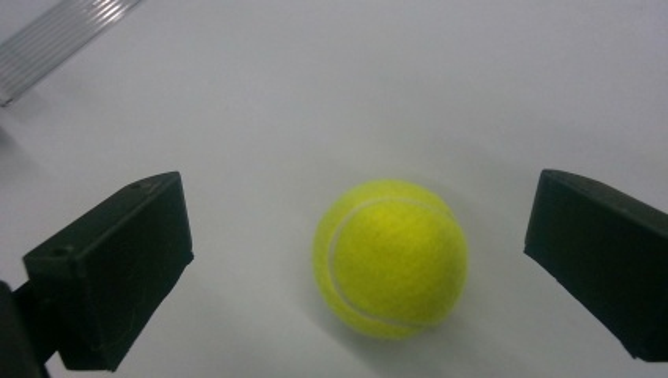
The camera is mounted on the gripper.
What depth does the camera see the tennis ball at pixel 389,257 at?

118mm.

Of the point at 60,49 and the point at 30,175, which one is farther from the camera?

The point at 60,49.

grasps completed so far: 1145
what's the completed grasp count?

1145 grasps have been completed so far.

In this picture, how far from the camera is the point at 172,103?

267mm.

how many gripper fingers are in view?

Two gripper fingers are in view, one on each side.

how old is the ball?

Can't tell its age from a photo.

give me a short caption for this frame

Tennis ball between dark gripper fingers

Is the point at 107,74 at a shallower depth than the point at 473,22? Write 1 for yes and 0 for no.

0

